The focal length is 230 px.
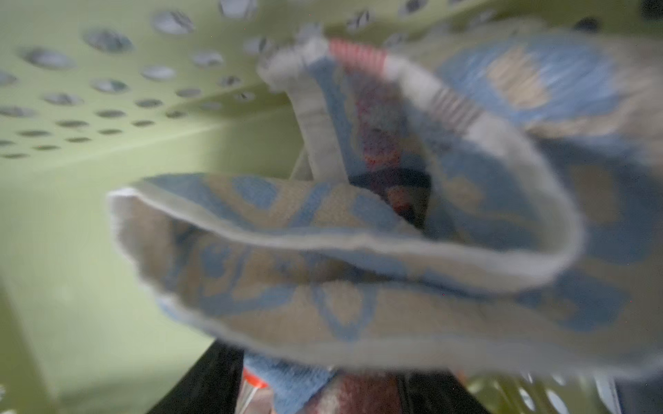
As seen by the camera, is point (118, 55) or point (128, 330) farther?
point (128, 330)

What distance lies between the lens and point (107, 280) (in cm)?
13.0

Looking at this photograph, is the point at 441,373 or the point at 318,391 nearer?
the point at 441,373

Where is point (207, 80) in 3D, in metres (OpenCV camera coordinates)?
(-0.037, -0.037, 0.075)

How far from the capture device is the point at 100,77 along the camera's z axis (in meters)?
0.064

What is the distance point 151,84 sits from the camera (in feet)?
0.233

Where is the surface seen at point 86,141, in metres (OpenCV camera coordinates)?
(-0.102, -0.025, 0.101)

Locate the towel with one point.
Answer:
(323, 287)

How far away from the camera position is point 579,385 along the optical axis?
3.65 inches

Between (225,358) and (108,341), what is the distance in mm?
117

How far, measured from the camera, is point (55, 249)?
5.02 inches

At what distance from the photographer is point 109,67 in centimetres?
6.1

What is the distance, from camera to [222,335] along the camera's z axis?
2.44 inches

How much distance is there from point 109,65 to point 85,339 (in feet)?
0.516

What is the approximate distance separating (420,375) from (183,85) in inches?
4.51

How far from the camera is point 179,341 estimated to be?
0.136 meters

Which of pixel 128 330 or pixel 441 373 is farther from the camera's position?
pixel 128 330

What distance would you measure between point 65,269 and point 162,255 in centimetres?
10.8
